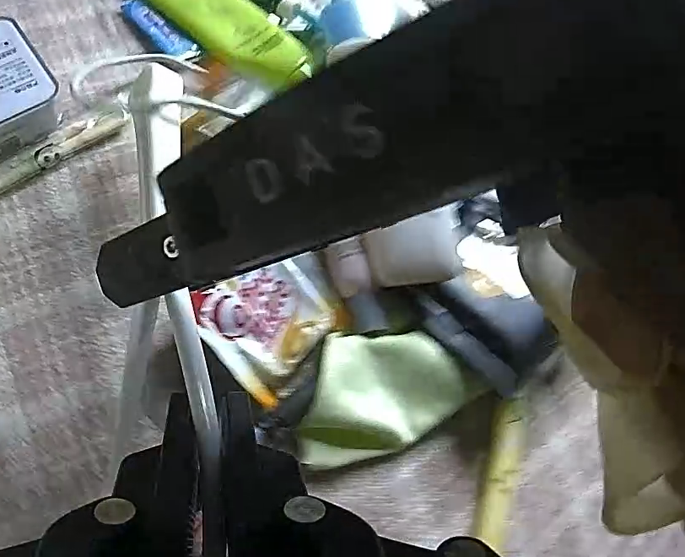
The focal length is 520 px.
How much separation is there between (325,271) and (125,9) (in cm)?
18.0

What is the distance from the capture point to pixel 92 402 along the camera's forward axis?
6.71 inches

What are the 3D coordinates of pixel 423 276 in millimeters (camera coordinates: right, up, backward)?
(34, 1, -216)

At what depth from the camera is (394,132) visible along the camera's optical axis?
0.052 m

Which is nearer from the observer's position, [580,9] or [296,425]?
[580,9]

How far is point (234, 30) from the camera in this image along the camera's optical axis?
245mm

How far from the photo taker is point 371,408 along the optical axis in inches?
8.04

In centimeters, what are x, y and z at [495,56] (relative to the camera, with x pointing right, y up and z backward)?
(1.6, 2.1, -4.6)

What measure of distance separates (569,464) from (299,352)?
0.551ft

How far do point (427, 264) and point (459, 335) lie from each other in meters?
0.035

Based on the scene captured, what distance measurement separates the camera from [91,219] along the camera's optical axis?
19.6cm

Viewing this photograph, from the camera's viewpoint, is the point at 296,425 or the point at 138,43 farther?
the point at 138,43

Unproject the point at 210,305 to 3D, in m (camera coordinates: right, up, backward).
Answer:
(-0.049, -0.010, -0.188)

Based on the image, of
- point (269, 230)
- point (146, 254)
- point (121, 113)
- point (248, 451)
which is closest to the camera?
point (269, 230)

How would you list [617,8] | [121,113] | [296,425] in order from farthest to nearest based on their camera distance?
[121,113] > [296,425] > [617,8]

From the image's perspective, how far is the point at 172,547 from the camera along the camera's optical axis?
0.073 m

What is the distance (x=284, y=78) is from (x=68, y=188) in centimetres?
11.8

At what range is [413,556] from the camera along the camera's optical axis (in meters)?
0.080

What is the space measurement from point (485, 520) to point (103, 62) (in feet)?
0.941

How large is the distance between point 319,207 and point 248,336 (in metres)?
0.139

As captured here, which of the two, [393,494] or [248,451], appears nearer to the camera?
[248,451]

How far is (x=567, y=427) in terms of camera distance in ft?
0.850

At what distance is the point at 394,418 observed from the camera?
209mm
